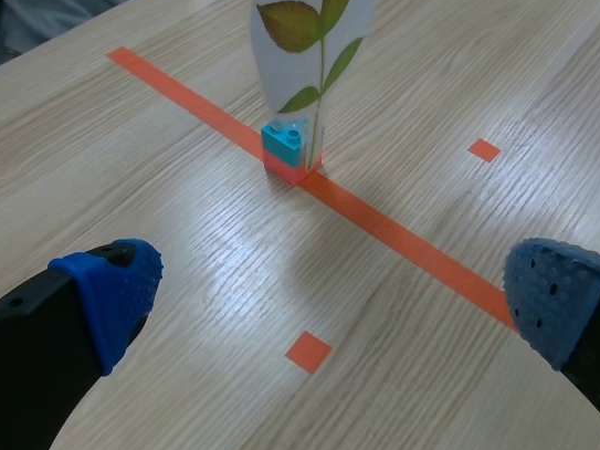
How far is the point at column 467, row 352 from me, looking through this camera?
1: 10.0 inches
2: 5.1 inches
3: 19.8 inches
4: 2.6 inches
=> 1
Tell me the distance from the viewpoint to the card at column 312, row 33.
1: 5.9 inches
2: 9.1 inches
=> 2
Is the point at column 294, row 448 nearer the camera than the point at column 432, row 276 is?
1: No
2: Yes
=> 2
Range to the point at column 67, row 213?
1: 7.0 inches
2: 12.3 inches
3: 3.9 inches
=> 2
